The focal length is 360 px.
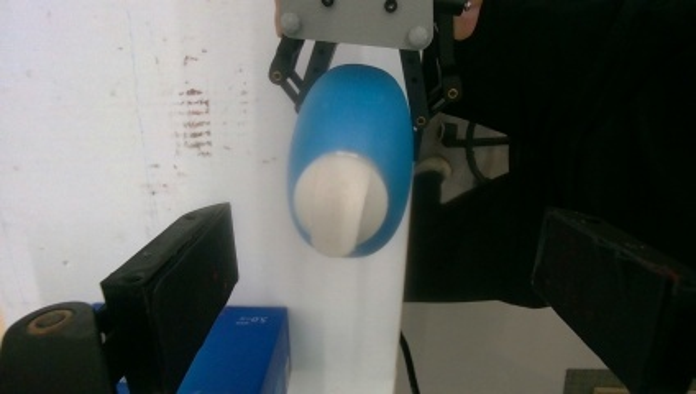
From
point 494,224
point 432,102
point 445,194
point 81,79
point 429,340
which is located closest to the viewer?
point 432,102

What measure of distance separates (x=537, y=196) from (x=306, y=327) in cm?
39.5

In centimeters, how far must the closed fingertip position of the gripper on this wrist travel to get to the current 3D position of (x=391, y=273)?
36.4

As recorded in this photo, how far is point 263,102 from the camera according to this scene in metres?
0.400

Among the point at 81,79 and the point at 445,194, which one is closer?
the point at 81,79

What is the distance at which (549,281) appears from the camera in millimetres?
92

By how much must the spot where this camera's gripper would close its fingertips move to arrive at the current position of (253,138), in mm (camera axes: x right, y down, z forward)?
(-118, -75, 294)

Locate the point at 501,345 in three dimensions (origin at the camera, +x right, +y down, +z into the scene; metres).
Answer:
(0.588, 0.566, 1.359)

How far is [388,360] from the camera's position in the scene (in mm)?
489

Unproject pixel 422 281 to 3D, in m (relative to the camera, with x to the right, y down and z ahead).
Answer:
(0.125, 0.141, 0.600)

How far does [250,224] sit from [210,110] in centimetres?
13.7

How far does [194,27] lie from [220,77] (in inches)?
2.25

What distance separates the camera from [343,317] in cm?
46.8

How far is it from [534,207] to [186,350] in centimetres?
57.8

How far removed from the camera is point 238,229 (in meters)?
0.429

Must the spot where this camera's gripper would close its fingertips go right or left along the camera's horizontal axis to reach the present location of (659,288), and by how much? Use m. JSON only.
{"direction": "right", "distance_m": 0.045}

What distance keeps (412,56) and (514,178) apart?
44.9cm

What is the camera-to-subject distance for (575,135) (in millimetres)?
470

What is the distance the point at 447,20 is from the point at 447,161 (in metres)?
0.994

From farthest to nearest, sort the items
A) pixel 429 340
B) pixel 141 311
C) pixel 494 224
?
pixel 429 340 > pixel 494 224 > pixel 141 311

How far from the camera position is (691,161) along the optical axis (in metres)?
0.384

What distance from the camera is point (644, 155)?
420mm

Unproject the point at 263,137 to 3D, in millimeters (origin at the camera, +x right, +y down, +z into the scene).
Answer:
(-97, -70, 409)

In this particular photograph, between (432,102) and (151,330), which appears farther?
(432,102)

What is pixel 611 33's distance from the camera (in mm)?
447

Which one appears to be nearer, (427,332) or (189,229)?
(189,229)

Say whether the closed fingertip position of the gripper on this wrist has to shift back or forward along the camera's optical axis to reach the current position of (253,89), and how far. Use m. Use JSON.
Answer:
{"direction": "forward", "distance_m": 0.282}
